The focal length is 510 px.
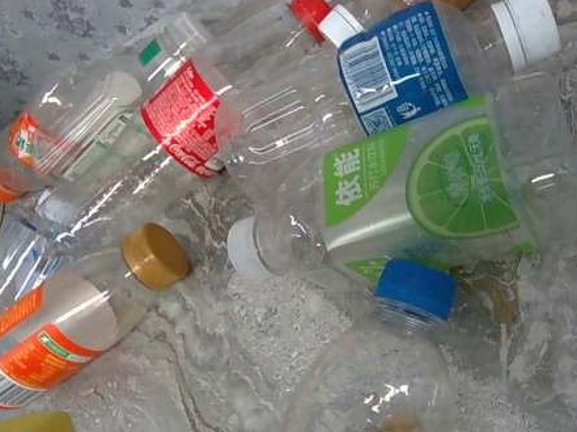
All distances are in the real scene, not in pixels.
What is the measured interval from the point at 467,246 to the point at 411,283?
2.8 centimetres

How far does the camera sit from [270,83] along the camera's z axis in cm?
25.3

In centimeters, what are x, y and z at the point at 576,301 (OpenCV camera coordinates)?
(11.3, 3.4, 19.2)

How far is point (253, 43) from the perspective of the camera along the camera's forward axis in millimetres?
393

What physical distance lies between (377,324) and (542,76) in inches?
4.34

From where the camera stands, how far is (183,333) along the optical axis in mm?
312

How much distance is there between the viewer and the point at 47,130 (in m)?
0.43

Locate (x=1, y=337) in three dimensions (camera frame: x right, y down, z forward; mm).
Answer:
(-172, 73, 314)

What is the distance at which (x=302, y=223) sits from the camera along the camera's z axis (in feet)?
0.72

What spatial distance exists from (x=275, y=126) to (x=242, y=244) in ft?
0.19

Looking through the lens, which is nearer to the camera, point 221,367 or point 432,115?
point 432,115

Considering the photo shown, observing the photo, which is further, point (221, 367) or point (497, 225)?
point (221, 367)

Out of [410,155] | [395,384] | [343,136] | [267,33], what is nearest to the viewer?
[395,384]

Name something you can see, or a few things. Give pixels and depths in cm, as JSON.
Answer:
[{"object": "white-capped bottle", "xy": [420, 54], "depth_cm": 21.0}, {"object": "green-labelled bottle", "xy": [440, 185], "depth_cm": 18.5}, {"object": "red-labelled bottle", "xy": [182, 115], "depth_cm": 30.6}, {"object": "orange-labelled bottle", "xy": [26, 350], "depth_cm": 30.9}]

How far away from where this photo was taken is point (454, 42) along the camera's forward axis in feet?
0.69

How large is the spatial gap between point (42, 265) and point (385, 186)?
0.32 metres

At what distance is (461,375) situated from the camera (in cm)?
20.7

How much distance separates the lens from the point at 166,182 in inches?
14.41
